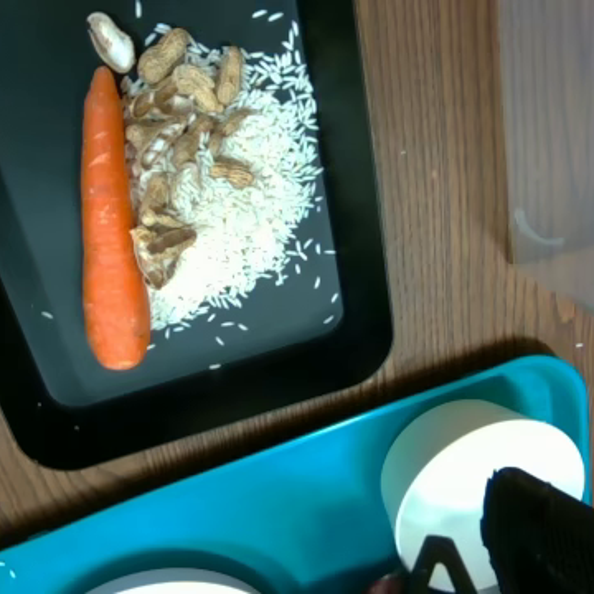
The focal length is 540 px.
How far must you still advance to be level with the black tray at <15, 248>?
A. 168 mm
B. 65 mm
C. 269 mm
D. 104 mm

A

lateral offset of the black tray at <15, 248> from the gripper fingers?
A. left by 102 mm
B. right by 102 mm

A

